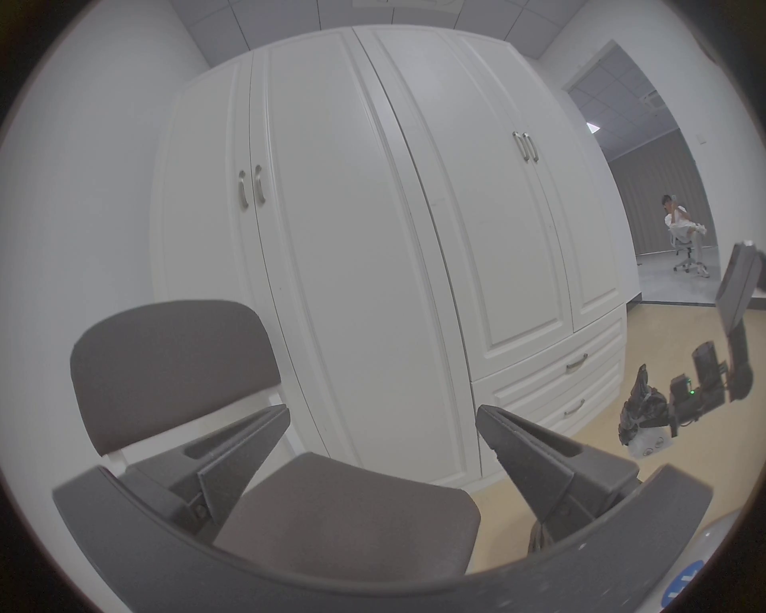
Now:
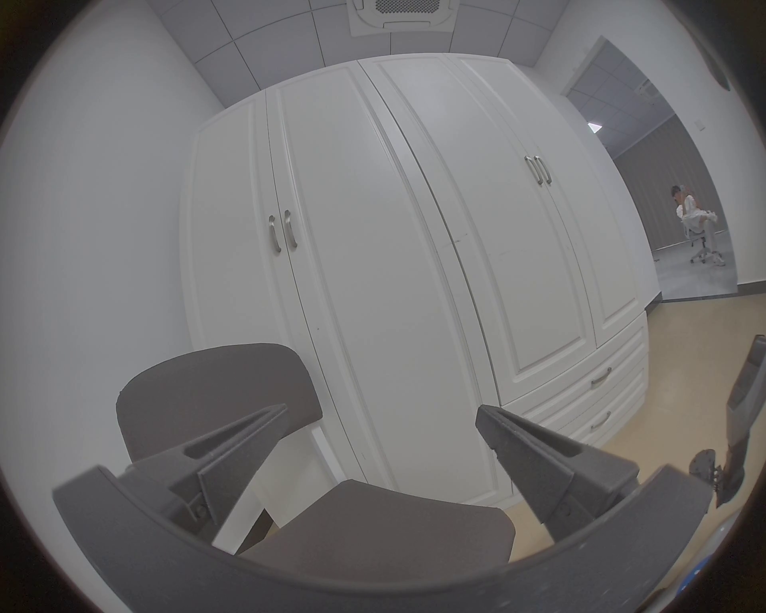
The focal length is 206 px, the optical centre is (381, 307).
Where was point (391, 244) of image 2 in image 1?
[363, 203]
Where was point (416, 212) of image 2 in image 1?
[393, 174]
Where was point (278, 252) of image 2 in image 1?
[245, 207]
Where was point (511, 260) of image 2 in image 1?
[489, 231]
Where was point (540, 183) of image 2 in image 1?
[526, 160]
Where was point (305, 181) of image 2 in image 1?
[281, 138]
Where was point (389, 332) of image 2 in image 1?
[355, 295]
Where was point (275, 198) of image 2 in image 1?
[248, 153]
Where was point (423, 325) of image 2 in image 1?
[391, 289]
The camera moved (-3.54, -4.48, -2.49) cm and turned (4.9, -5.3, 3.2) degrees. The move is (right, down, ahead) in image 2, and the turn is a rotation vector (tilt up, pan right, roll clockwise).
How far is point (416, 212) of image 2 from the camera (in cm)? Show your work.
Same point in image 1: (393, 174)
Lens distortion: too large to triangulate
Estimated depth: about 48.9 cm
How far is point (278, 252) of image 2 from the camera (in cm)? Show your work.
Same point in image 1: (245, 207)
Lens distortion: too large to triangulate
Estimated depth: about 49.1 cm
